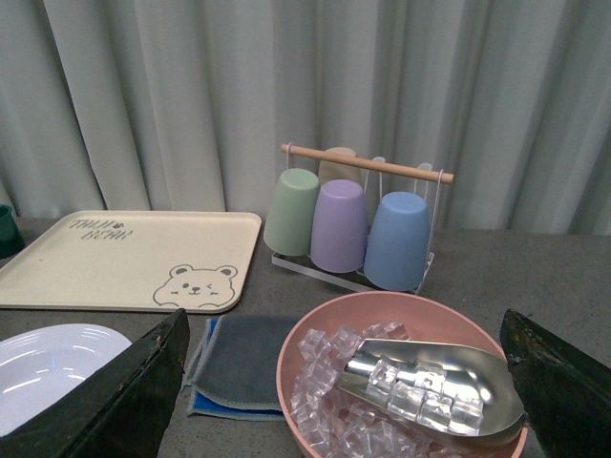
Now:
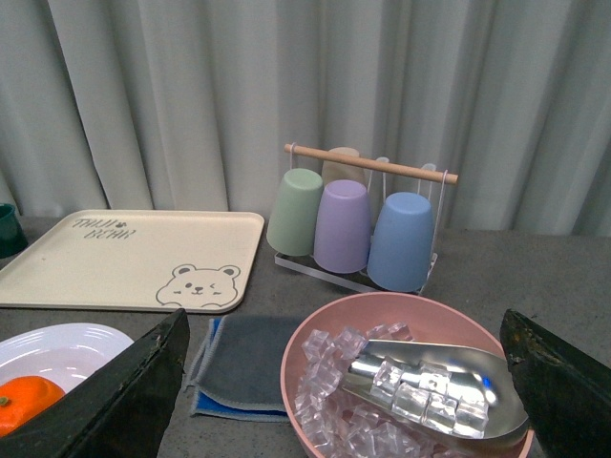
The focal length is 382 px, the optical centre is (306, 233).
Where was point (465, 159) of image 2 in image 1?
[461, 159]
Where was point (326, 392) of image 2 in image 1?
[323, 391]
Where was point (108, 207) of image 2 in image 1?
[105, 208]
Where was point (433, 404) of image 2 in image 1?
[429, 402]
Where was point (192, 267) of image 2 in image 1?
[189, 267]
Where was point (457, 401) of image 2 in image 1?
[452, 399]
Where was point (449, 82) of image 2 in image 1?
[445, 82]
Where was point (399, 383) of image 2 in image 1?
[395, 381]
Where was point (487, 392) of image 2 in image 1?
[482, 390]
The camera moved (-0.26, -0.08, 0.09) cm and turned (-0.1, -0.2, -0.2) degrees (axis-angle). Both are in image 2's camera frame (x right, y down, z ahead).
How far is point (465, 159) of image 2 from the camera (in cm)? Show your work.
In image 1: (461, 159)
Lens distortion: small
Without the rotation = (461, 159) rotated by (0.1, 0.2, 0.2) degrees = (463, 159)
Disparity in x = 463 - 465 = -2 px, too small to triangulate
Estimated depth: about 68.9 cm
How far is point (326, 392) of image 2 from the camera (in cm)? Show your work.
In image 1: (323, 391)
Lens distortion: small
Without the rotation = (323, 391) rotated by (0.1, 0.2, 0.2) degrees = (324, 390)
Disparity in x = 324 - 326 = -2 px, too small to triangulate
Estimated depth: about 32.8 cm
